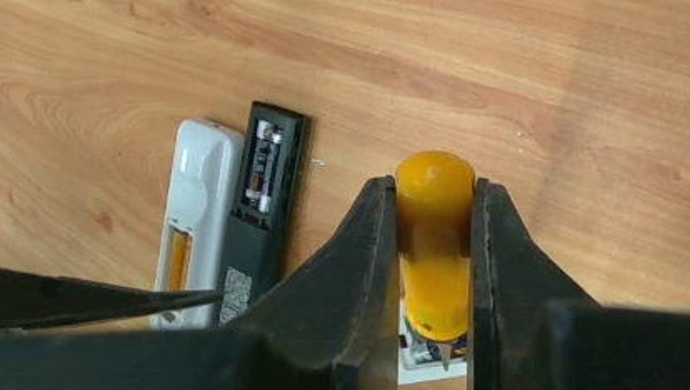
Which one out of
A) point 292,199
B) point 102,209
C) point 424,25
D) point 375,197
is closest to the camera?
point 375,197

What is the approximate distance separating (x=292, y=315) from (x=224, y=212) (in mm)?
319

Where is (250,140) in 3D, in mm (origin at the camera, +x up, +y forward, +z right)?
(29, 384, -48)

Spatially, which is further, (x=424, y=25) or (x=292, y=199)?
(x=292, y=199)

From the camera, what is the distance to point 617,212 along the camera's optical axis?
0.267 m

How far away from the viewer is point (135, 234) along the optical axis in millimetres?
480

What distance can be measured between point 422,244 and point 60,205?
45.2 centimetres

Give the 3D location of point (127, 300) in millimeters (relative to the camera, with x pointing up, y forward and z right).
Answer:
(-42, 308, -86)

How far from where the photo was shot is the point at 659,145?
0.254m

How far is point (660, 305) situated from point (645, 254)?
20 millimetres

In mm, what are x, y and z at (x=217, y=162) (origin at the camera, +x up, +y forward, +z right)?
(18, 393, -67)

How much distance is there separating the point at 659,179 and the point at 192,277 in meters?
0.258

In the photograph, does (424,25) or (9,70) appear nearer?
(424,25)

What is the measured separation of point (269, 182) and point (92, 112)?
0.191 m

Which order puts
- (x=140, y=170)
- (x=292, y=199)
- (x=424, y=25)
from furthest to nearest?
1. (x=140, y=170)
2. (x=292, y=199)
3. (x=424, y=25)

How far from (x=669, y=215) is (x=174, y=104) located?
29.9 cm

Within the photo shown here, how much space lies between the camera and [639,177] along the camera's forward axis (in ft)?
0.853

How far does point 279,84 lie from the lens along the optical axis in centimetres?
38.2

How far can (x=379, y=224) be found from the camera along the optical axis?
0.117 metres

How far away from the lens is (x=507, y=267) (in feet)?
0.314

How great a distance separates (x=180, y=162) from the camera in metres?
0.411

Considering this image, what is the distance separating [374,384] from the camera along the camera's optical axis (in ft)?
0.275

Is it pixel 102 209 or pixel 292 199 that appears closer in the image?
pixel 292 199
